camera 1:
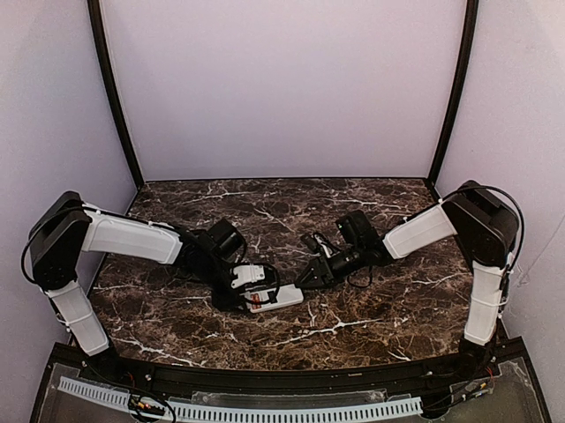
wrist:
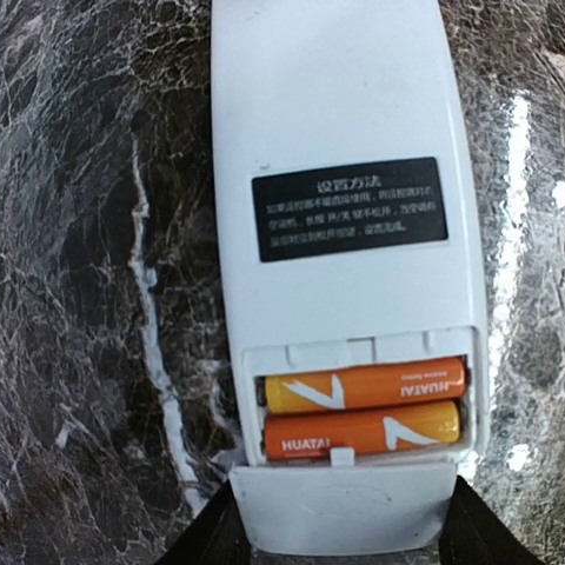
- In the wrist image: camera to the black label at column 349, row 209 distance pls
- 7.6cm
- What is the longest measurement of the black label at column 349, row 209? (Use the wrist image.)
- 3.6cm
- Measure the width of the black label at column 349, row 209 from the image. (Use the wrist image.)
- 1.7cm
